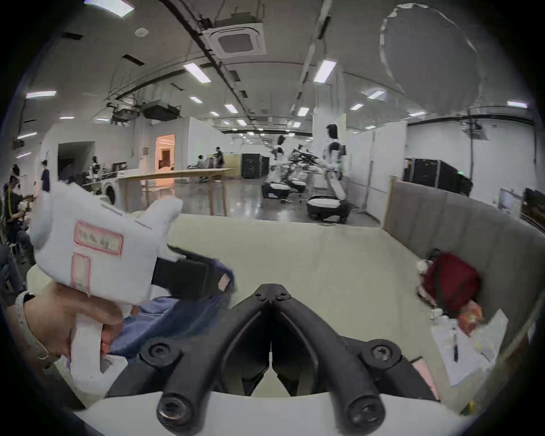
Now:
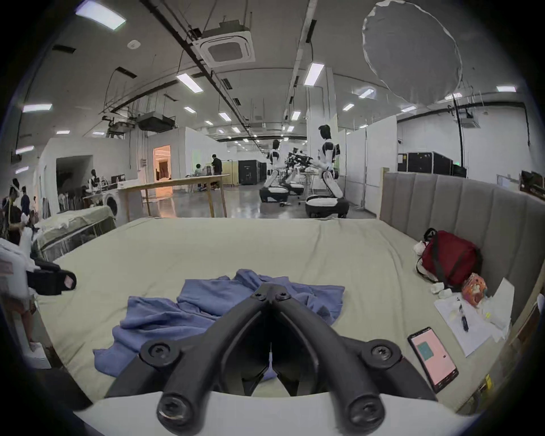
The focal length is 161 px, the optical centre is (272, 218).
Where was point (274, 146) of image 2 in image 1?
[279, 142]
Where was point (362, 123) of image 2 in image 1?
[369, 124]
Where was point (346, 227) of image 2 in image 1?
[349, 236]
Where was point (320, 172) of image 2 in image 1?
[324, 172]
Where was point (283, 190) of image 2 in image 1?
[285, 187]
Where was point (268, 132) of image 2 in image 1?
[274, 127]
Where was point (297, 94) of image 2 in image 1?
[305, 91]
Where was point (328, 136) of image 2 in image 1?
[335, 136]
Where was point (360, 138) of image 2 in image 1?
[367, 140]
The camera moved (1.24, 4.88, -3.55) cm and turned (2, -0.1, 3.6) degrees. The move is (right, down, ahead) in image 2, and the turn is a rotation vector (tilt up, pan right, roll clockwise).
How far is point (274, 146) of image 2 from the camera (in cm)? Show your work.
In image 1: (279, 142)
Lens distortion: small
With the camera's turn undone = (279, 142) rotated by (-2, 0.1, -3.6) degrees = (275, 148)
Shift in y = 148 - 146 = 2 px, too small to triangulate
Estimated depth: about 368.9 cm
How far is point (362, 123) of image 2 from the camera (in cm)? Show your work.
In image 1: (369, 124)
Lens distortion: too large to triangulate
Estimated depth: about 787.1 cm
